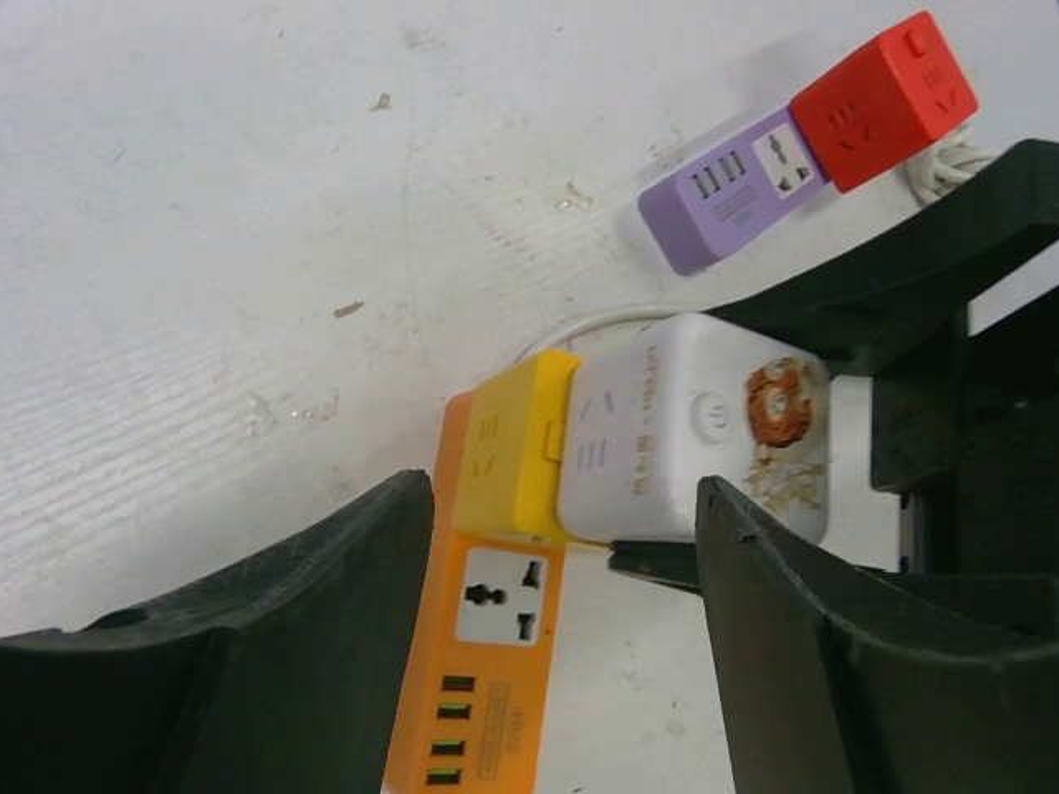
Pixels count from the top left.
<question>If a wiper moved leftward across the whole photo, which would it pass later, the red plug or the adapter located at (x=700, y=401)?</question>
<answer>the adapter</answer>
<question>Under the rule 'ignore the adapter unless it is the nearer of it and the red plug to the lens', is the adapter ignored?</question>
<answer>no</answer>
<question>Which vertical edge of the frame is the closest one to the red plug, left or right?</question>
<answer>right</answer>
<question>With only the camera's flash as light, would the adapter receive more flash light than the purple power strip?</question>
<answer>yes</answer>
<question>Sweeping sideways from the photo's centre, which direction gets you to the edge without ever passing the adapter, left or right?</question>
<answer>left</answer>
